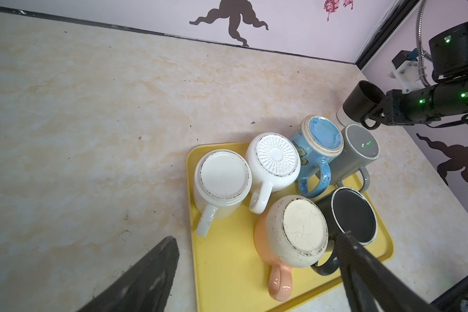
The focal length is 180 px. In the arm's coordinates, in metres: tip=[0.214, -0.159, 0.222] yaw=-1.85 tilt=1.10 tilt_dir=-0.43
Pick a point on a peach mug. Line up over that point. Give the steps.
Peach mug: pixel (299, 231)
Spot straight below the gripper: (215, 269)
Offset right in the image ≈ 0.096 m
Offset up in the image ≈ 0.036 m
Image right, in the arm's axes = (cos(yaw), sin(yaw)) = (cos(-1.85), sin(-1.85)) = (-0.276, -0.961)
Image up, in the arm's axes = (-sin(yaw), cos(yaw)) = (0.961, -0.276)
Move = offset right × image right + offset up × image up = 0.096 × (-0.276, -0.961) + 0.036 × (0.961, -0.276) = (0.008, -0.102) m
New position = tip + move = (0.214, -0.159) + (0.008, -0.102) = (0.222, -0.261) m
Length of the move = √(0.008² + (-0.102)²) = 0.102 m
Lined up before moving (within 0.02 m)? 0.102 ≥ 0.02, so no
